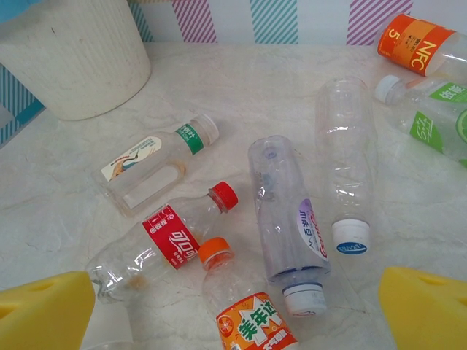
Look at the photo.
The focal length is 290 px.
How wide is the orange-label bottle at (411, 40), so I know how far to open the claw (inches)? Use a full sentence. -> To grasp the orange-label bottle at (411, 40), the gripper must open about 2.9 in.
